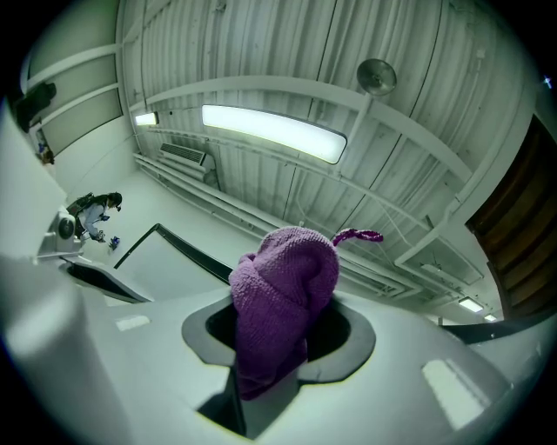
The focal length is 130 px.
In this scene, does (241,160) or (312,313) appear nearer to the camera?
(312,313)

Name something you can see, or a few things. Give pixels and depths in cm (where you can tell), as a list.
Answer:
- long ceiling lamp (274,129): 75.9 cm
- cloth (282,299)

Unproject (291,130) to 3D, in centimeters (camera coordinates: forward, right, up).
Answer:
(71.9, 7.7, 55.7)

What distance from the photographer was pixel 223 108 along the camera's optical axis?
2.512 ft

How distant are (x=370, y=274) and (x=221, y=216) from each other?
2.07m

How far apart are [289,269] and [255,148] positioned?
1.20m

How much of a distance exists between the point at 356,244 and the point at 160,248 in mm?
1788

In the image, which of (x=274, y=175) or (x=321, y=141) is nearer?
(x=321, y=141)

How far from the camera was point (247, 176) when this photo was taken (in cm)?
162.4

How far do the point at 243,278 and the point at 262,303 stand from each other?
0.02m

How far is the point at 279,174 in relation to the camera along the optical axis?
139.9cm

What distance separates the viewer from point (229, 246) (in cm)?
167.7

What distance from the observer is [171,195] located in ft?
6.82

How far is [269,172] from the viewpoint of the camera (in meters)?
1.44

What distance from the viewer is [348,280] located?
1.52 meters

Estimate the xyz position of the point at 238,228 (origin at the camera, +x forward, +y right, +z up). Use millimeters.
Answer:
(1702, -541, -99)

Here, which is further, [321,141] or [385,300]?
[385,300]

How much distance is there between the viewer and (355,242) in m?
1.52
